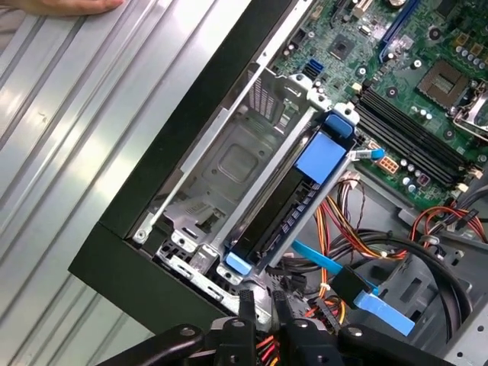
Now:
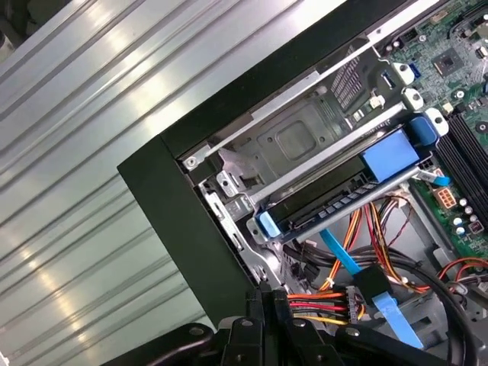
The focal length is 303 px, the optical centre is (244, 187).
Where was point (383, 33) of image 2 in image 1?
[269, 54]
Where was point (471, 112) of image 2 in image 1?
[378, 82]
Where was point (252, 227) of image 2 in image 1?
[224, 272]
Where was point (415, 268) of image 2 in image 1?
[388, 238]
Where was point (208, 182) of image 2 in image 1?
[166, 244]
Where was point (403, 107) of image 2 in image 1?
[314, 111]
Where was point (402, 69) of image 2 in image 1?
[298, 78]
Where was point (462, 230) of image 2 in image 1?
[413, 187]
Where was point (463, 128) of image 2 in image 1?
[377, 99]
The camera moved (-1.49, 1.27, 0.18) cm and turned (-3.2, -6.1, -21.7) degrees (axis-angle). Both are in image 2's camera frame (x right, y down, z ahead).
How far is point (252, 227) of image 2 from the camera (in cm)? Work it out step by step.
Same point in image 1: (224, 272)
Lens distortion: small
Corrected for the turn = (224, 272) rotated by (3.2, 6.1, 21.7) degrees = (229, 247)
Parallax in x = 229 - 252 = -23 px
Pixels from centre = 229 - 244 = -15 px
Depth = (focal length * move right - pixels from centre * move ahead) / parallax = (303 * (-1.49) - (-15) * 0.18) / (-23) = (-451.47 - (-2.7)) / (-23) = -448.77 / (-23) = 19.5 cm
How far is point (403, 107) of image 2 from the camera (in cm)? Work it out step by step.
Same point in image 1: (314, 111)
Lens distortion: small
Corrected for the turn = (314, 111) rotated by (3.2, 6.1, 21.7) degrees = (377, 129)
Parallax in x = 377 - 403 = -26 px
Pixels from centre = 377 - 244 = 133 px
Depth = (focal length * move right - pixels from centre * move ahead) / parallax = (303 * (-1.49) - 133 * 0.18) / (-26) = (-451.47 - 23.94) / (-26) = -475.41 / (-26) = 18.3 cm
